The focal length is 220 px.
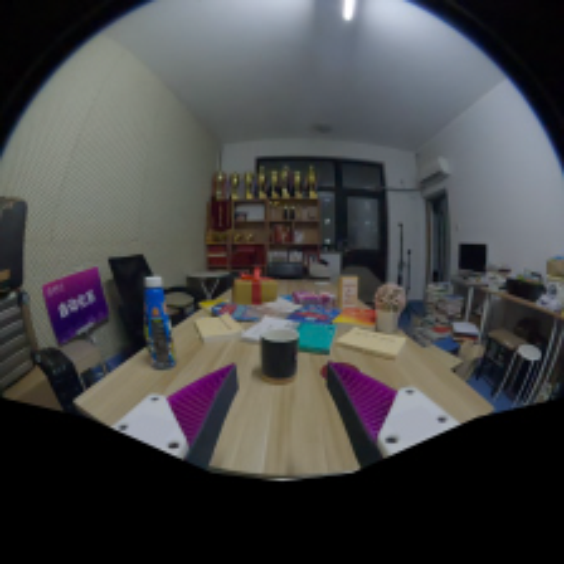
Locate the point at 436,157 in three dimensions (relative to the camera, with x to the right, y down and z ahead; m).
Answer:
(2.623, -2.110, 2.569)

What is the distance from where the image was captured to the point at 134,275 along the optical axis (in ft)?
4.733

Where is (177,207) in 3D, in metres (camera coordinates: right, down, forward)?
(-1.352, -0.932, 2.469)

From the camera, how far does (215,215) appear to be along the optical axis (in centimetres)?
340.8

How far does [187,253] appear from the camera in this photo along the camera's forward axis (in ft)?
9.374

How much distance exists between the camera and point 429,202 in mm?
3397

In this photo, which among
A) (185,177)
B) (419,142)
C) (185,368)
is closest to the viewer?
(185,368)

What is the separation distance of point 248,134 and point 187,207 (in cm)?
178.3

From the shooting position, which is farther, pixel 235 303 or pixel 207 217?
pixel 207 217

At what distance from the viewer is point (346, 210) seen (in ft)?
12.129

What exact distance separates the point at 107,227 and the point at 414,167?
4950 millimetres

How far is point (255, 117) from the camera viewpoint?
2.632 m

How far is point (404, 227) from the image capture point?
3.617 metres

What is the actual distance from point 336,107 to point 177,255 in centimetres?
301.7

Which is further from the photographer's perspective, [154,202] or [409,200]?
[409,200]

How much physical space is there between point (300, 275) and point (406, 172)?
308.3 cm

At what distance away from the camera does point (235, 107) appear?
230.2cm

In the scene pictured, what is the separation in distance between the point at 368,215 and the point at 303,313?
345.7 cm

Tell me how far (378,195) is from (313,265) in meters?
1.982

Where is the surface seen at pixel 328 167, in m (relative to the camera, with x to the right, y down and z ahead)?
(0.825, -2.070, 3.586)

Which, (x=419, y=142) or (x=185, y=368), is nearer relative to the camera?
(x=185, y=368)

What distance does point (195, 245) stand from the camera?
121.42 inches

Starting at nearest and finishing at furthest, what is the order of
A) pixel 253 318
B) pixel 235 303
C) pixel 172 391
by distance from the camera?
pixel 172 391 < pixel 253 318 < pixel 235 303
